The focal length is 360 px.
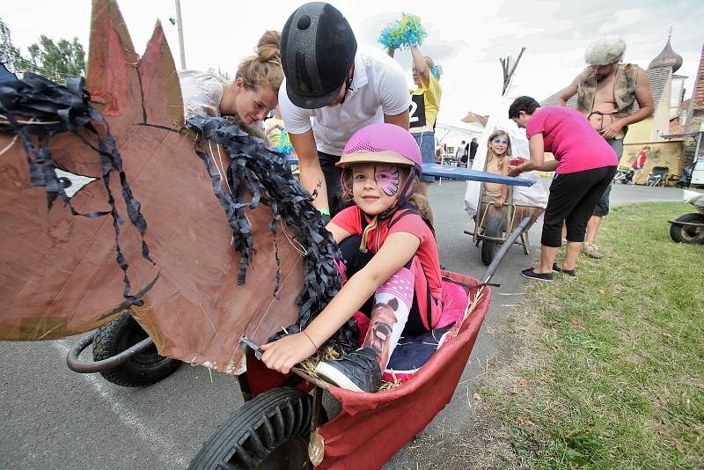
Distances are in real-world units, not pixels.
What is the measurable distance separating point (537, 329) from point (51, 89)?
10.5 ft

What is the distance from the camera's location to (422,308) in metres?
1.83

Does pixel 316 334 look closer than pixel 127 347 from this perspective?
Yes

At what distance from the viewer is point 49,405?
1.97m

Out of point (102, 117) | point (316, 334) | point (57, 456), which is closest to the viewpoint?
point (102, 117)

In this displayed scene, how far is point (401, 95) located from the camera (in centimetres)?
241

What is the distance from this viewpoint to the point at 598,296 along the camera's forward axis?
11.4 ft

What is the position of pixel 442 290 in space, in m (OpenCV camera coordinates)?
(0.53, 0.32, 2.13)

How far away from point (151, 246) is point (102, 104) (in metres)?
0.38

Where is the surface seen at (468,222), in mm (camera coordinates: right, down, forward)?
(2218, -243, 6922)

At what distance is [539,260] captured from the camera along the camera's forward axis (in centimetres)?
477

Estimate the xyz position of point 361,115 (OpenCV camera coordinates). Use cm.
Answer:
(6, -81, 246)

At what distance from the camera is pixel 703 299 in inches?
133

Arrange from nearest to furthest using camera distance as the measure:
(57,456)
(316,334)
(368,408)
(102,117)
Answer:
(102,117) < (368,408) < (316,334) < (57,456)

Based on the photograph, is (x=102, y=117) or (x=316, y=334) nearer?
(x=102, y=117)

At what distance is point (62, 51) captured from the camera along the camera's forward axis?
344cm

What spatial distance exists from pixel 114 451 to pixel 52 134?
5.38 feet

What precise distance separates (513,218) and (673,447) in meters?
3.06

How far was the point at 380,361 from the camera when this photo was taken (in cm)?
152

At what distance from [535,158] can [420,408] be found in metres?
3.03

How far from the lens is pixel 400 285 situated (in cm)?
166

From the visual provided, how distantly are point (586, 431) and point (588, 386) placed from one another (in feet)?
1.39

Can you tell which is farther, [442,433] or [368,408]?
[442,433]
